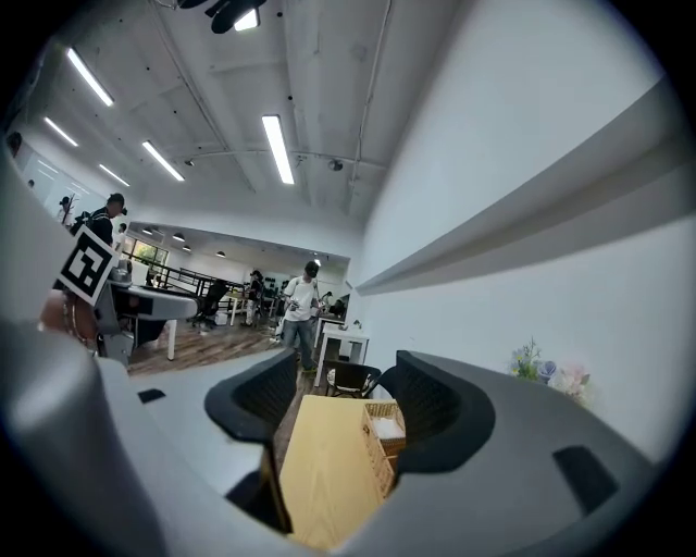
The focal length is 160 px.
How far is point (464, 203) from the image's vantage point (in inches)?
19.55

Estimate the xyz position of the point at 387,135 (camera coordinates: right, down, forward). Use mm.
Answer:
(473, -1644, 1586)

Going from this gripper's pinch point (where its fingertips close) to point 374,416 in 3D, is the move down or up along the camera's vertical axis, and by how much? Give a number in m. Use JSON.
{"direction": "down", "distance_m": 0.417}

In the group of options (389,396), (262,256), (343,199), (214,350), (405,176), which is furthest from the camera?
(262,256)

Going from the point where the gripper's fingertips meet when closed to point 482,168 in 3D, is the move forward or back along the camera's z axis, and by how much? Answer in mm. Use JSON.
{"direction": "forward", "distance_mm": 297}

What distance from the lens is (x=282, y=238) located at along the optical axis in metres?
3.31

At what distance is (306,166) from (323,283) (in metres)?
3.12

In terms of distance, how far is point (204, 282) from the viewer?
3.38m

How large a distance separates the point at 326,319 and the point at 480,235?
3.18m

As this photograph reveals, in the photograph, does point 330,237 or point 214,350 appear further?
point 330,237

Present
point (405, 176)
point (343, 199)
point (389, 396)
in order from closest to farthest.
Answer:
1. point (389, 396)
2. point (405, 176)
3. point (343, 199)

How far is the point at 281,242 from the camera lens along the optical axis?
330.1 centimetres

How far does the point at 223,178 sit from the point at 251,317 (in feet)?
11.45

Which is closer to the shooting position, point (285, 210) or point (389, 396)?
point (389, 396)

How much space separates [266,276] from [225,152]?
122.22 inches

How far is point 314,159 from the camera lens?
226.4 cm

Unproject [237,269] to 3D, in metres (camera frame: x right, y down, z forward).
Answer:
(-2.978, -0.120, 3.960)

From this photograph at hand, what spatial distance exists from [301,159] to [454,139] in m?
2.38

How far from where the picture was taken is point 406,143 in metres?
1.33

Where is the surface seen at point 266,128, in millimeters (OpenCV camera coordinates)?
(-933, -1671, 1414)

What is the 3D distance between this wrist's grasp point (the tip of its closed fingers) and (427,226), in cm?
83.2

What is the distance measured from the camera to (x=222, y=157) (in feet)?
7.60

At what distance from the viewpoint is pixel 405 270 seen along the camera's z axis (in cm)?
128.2

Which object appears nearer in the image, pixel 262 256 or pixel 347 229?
pixel 347 229

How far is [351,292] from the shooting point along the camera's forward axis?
3.58 metres

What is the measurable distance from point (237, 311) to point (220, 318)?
0.91 meters

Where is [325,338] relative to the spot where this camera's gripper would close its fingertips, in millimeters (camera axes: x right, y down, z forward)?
(-275, 778, 1895)
